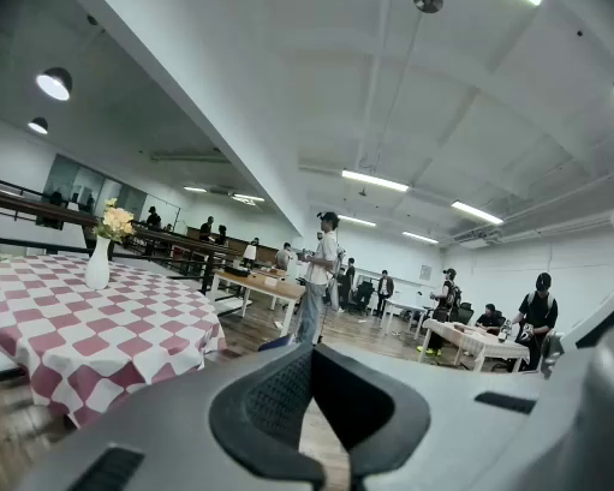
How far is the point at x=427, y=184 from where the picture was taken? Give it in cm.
Approx. 378.3 centimeters.
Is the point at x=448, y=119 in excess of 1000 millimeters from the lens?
Yes.
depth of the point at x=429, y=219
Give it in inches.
Approx. 205.4 inches.
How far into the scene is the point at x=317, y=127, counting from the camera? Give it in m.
Approx. 3.104 meters.
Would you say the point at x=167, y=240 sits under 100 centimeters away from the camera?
No.
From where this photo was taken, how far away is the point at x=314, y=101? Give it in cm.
Approx. 252.2 centimeters.
